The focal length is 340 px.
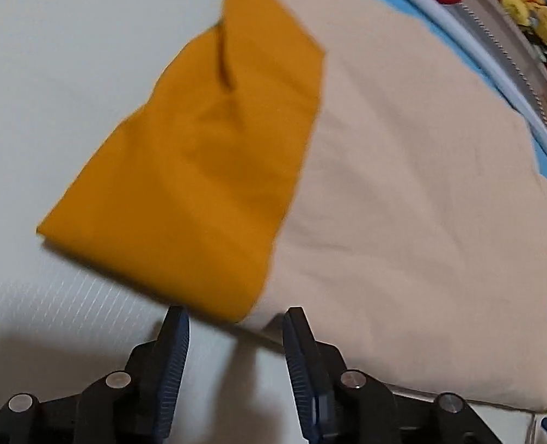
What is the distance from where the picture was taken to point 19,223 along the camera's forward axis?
4.79 inches

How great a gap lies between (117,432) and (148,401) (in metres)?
0.012

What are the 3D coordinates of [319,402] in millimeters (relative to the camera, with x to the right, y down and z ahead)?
(12, 44, 73)

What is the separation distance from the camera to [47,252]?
0.409 feet

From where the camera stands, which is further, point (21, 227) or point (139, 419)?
point (21, 227)

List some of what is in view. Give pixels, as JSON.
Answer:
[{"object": "mustard-yellow folded fabric panel", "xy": [206, 165]}, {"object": "large pale-beige cloth", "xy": [413, 209]}]

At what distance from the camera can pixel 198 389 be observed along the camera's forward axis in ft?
0.451

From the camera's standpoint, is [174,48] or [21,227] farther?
[174,48]

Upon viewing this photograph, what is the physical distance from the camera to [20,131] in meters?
0.133

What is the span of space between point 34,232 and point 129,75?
0.360ft

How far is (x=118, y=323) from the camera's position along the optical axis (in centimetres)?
13.0

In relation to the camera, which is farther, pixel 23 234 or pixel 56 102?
pixel 56 102

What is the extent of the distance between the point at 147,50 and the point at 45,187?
114mm

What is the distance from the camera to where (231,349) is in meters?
0.151

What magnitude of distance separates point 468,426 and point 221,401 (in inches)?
4.43

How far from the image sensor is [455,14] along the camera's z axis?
30.36 inches

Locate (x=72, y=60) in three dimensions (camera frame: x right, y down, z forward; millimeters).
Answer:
(-119, -101, 161)

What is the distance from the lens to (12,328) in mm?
105
